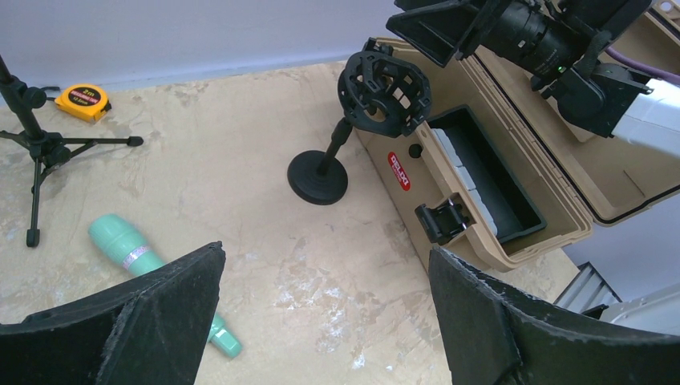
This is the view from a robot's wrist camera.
How far into the scene is the point at (479, 124), counting from the camera? (in cm) Leave out the unit.
66.8
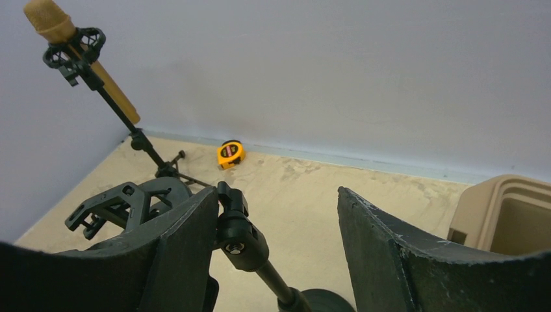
How far into the scene is the point at (431, 292), counting from the camera? (in cm) Leave out the unit.
6.3
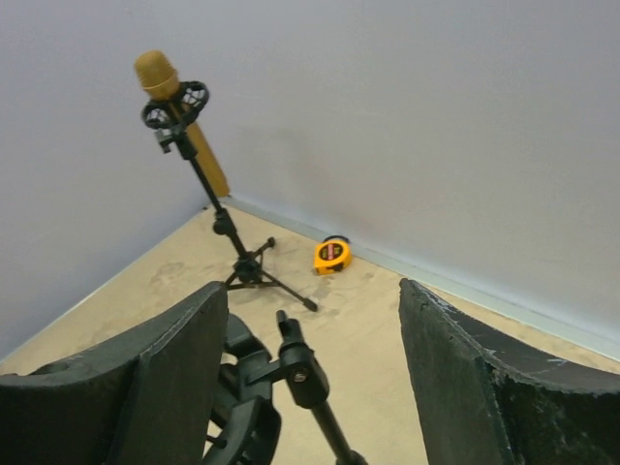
How far into the scene is the point at (446, 283), counting from the camera? (in cm) Leave out the unit.
57.7
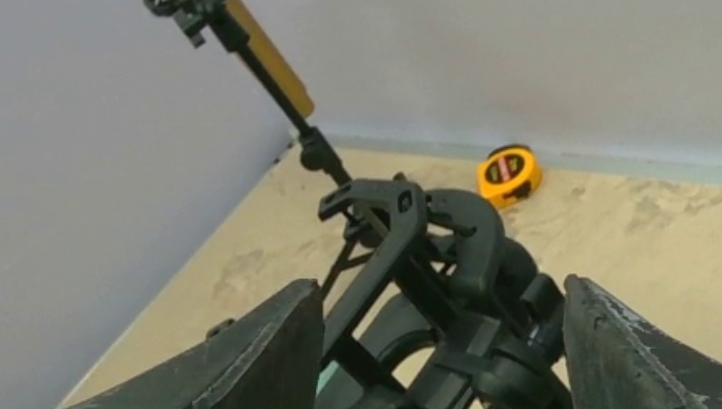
How far into the scene is the point at (719, 323), counting from the camera? (in cm) Leave out the unit.
44.0
